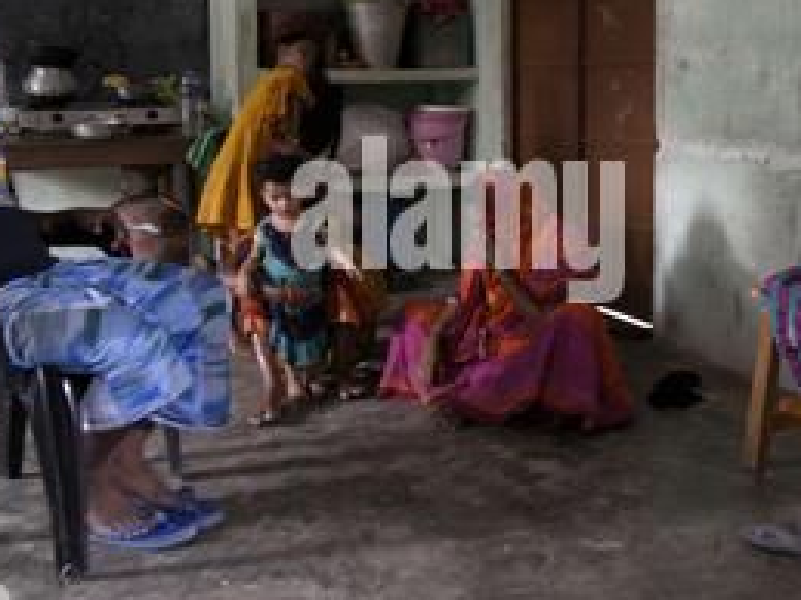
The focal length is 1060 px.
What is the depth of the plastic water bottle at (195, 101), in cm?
489.3
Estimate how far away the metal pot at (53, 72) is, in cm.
450.8
